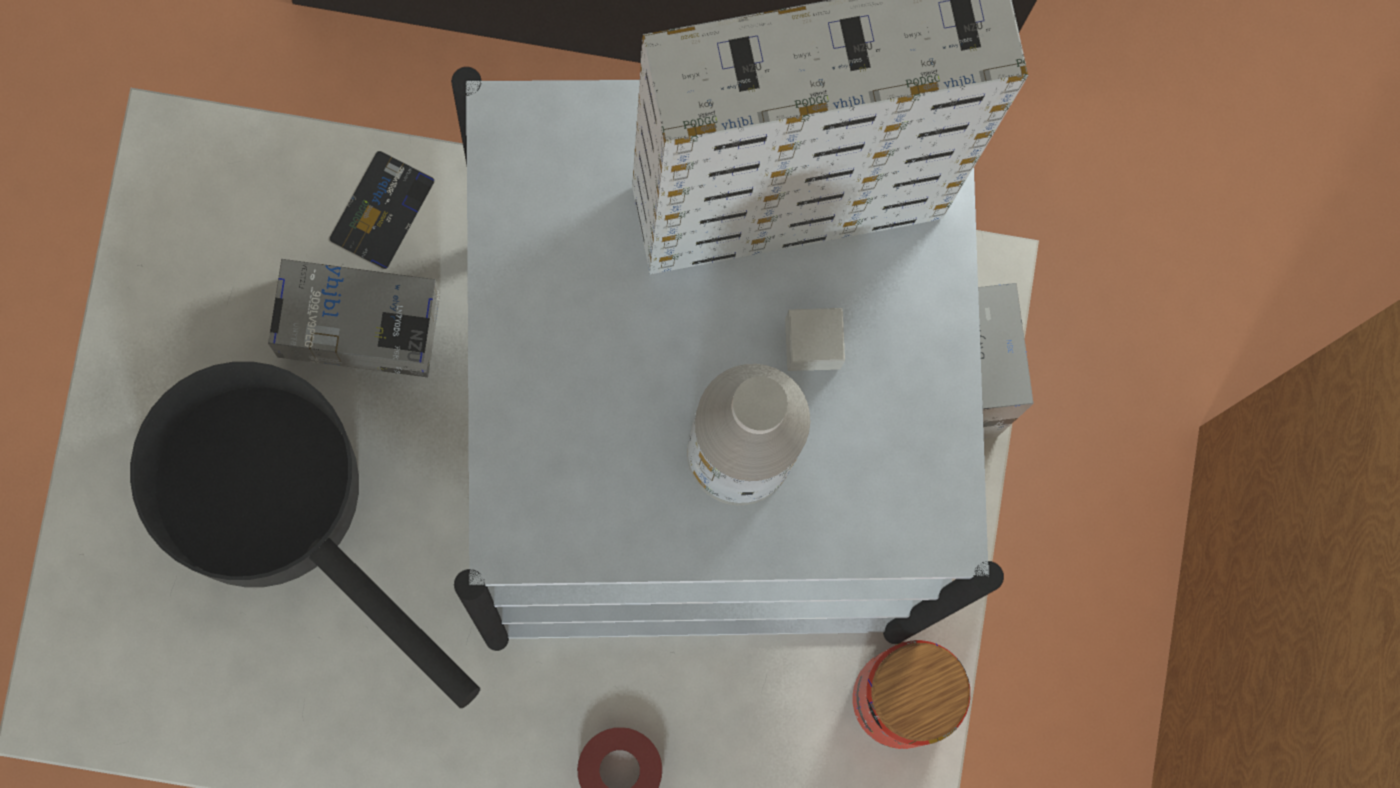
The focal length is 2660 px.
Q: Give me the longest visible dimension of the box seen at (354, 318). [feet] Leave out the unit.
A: 0.4
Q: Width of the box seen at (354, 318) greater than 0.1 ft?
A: Yes.
